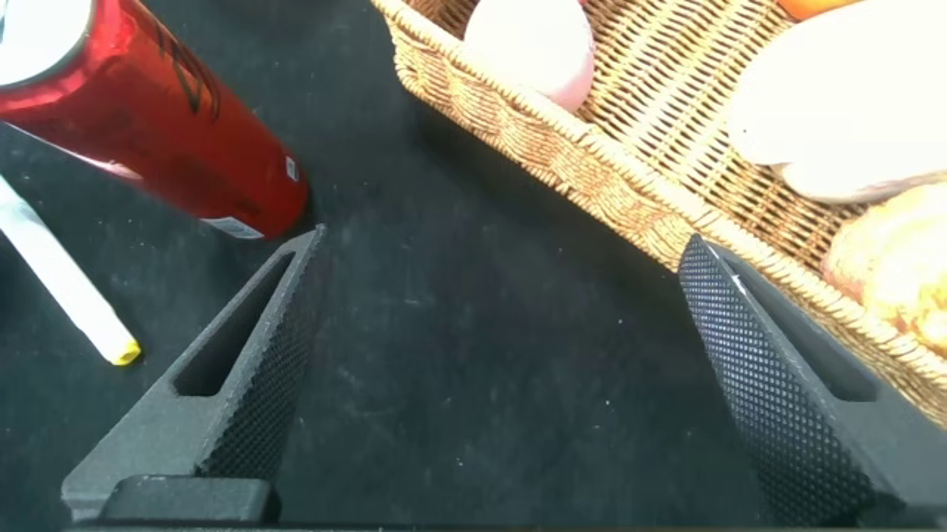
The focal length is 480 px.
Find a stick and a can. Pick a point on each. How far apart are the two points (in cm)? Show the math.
Stick: at (59, 288), depth ≈ 25.7 cm
Can: at (148, 126), depth ≈ 15.4 cm
Offset in the image plane ≈ 13.1 cm
Depth offset = 25.7 − 15.4 = 10.3 cm
Total distance = √(offset in the image plane² + depth offset²) = √(13.1² + 10.3²) = 16.7 cm
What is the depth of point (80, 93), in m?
0.132
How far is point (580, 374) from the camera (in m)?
0.234
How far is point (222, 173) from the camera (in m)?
0.195
